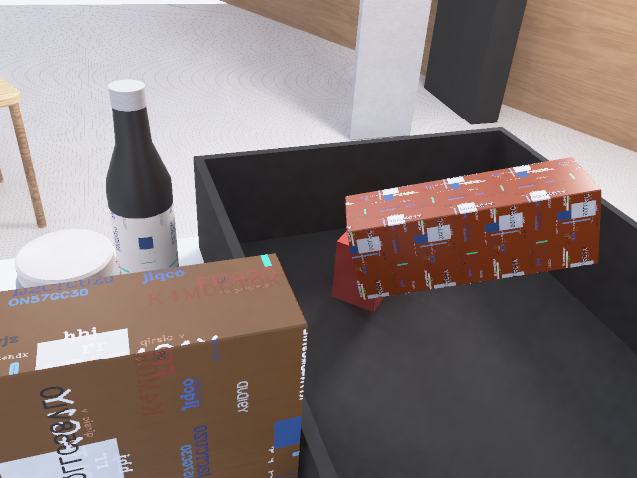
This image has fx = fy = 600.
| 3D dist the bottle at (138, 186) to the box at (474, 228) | 11.7 in. |
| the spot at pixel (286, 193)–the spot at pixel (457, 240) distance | 10.3 in. |
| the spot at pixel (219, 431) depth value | 12.5 in. |
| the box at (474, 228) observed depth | 19.6 in. |
